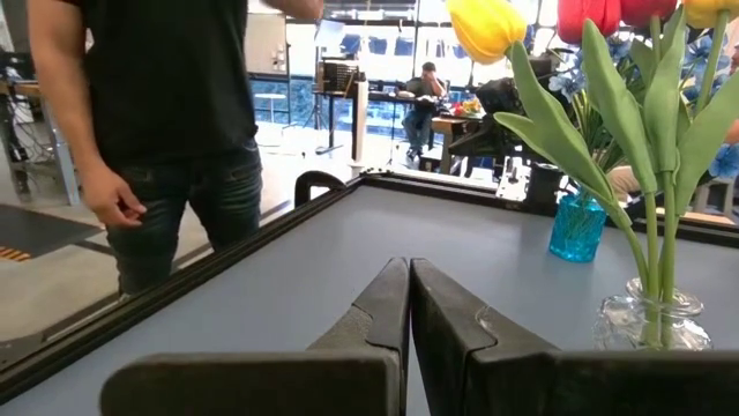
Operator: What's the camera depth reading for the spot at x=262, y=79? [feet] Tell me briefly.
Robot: The range from the camera to the spot at x=262, y=79 is 15.9ft.
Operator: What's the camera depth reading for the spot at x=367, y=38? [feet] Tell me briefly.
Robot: The range from the camera to the spot at x=367, y=38 is 14.1ft.
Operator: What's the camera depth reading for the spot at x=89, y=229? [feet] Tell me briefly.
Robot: The range from the camera to the spot at x=89, y=229 is 7.8ft.
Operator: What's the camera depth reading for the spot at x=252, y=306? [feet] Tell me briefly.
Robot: The range from the camera to the spot at x=252, y=306 is 1.3ft.
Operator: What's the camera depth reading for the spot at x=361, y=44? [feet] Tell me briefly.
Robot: The range from the camera to the spot at x=361, y=44 is 14.3ft.
